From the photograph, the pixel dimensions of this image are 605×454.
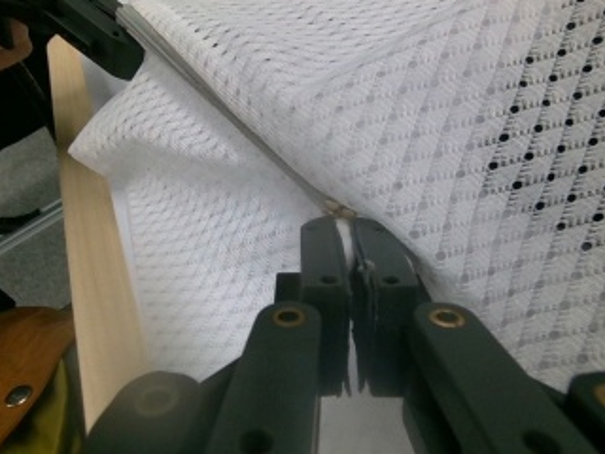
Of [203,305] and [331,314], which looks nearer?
[331,314]

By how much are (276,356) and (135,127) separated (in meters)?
0.161

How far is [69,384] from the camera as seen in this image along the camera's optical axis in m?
0.266

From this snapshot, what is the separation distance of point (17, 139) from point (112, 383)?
1578 millimetres

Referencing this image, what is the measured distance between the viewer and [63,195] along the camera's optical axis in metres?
0.257

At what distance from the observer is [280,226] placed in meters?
0.170

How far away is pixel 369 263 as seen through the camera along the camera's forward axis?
87mm

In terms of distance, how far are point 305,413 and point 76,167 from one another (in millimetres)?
271

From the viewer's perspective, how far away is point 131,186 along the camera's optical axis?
21.4 cm

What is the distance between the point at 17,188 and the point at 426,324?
5.552 ft

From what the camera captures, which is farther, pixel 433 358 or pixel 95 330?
pixel 95 330

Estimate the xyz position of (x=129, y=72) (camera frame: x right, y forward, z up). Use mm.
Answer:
(-82, 194, 73)

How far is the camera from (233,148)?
17.2 centimetres

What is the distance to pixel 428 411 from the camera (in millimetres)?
67

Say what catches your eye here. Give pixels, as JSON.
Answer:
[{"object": "mesh", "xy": [473, 122]}]

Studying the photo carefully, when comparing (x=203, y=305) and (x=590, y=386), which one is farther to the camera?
(x=203, y=305)

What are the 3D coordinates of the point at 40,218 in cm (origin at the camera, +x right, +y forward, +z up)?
(-81.7, 128.0, 2.6)

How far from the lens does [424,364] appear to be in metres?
0.066
